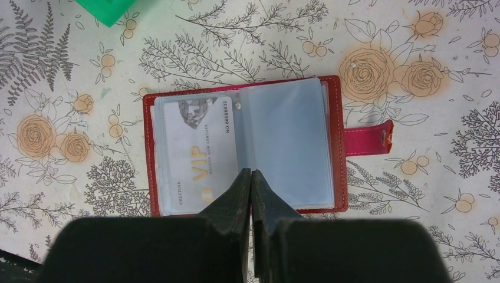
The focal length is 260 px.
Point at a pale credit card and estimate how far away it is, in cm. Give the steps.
Position in the image: (198, 123)
Edge pixels: (168, 158), (236, 152)
Size in the image = sqrt((236 - 168)**2 + (158 - 152)**2) = 68 px
True size ~ 5.4 cm
Depth = focal length * true size / size in the image = 260 * 5.4 / 68 = 20.6 cm
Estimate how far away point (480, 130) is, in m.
0.184
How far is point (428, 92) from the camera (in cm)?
18.8
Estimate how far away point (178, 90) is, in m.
0.212
